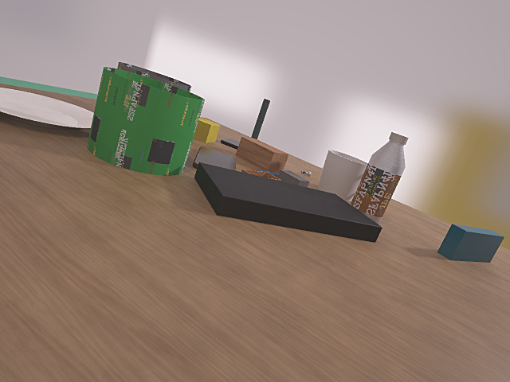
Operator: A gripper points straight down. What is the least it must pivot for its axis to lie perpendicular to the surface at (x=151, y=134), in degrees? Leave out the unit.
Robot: 90
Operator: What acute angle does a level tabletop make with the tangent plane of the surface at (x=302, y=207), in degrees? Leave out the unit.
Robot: 1
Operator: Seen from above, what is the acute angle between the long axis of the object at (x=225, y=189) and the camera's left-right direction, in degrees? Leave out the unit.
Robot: 21
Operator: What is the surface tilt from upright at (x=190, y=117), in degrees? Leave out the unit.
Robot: 0
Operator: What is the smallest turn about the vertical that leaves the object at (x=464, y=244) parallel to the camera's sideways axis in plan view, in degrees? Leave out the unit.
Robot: 29
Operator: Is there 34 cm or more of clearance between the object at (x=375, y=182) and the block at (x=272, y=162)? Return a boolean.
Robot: false
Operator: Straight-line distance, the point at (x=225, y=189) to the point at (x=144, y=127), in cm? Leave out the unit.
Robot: 13
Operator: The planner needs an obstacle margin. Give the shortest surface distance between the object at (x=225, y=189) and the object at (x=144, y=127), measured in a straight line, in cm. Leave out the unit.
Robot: 2
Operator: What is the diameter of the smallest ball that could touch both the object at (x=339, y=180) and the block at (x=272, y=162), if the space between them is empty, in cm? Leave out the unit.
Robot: 8
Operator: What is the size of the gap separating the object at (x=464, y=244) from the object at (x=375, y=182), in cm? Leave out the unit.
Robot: 10
